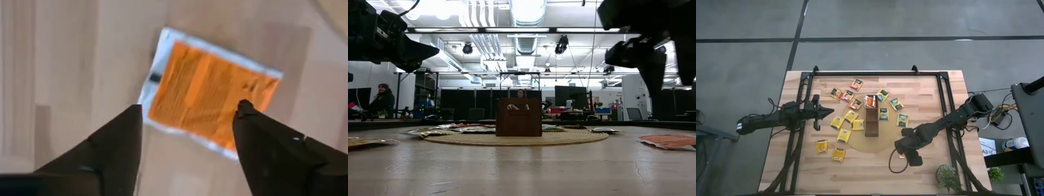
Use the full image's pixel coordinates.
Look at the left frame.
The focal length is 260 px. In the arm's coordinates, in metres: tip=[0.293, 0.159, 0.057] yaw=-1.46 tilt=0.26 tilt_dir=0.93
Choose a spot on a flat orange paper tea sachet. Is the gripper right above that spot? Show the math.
Flat orange paper tea sachet: pixel (208, 97)
Where the gripper would land: (201, 85)
Error right in the picture ≈ 0.005 m
Error up in the picture ≈ -0.008 m
Picture right, in the arm's axes = (cos(yaw), sin(yaw)) = (cos(-1.46), sin(-1.46)) = (0.111, -0.994)
Picture up, in the arm's axes = (-sin(yaw), cos(yaw)) = (0.994, 0.111)
Move = error right × picture right + error up × picture up = 0.005 × (0.111, -0.994) + (-0.008) × (0.994, 0.111) = (-0.007, -0.006) m
Goal = tip + move = (0.293, 0.159) + (-0.007, -0.006) = (0.286, 0.153) m
Distance to move = √((-0.007)² + (-0.006)²) = 0.009 m
Lined up (within 0.02 m)? 0.009 < 0.02, so yes
